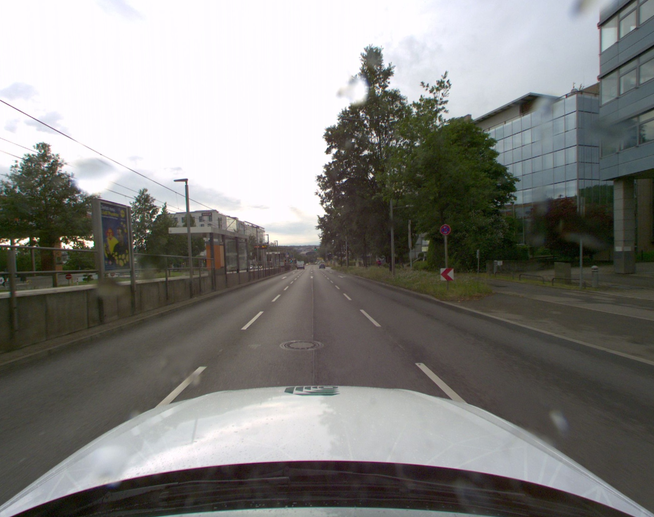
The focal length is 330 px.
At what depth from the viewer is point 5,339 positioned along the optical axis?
17.3 ft

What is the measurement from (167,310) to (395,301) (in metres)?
8.19

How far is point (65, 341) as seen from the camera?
20.2 feet

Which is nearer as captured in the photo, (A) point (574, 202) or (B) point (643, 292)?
(B) point (643, 292)

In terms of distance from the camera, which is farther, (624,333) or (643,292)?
(643,292)

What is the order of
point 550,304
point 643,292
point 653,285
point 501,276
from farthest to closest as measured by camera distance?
point 501,276
point 653,285
point 643,292
point 550,304

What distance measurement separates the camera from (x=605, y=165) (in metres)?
22.9

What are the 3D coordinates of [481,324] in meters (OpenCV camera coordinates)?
(3.63, 1.56, 8.05)

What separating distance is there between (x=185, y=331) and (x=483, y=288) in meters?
12.4

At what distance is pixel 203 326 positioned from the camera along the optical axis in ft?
26.7

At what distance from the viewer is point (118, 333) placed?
7.28 m

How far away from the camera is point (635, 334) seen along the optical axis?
6.86 m

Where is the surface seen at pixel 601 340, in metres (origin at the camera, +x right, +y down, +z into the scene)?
(4.98, 1.48, 6.32)

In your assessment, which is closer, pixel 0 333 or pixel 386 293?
pixel 0 333

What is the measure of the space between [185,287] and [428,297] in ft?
33.4

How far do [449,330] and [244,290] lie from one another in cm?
1436

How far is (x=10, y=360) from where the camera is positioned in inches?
192

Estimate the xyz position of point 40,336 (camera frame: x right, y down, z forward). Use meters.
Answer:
(-5.61, 1.50, 6.01)

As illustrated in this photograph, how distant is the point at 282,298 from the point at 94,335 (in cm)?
844

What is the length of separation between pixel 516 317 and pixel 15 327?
1103 centimetres

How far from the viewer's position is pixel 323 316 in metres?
9.58

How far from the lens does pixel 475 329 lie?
7.61 metres

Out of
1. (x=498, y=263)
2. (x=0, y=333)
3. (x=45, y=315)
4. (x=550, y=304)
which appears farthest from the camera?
(x=498, y=263)
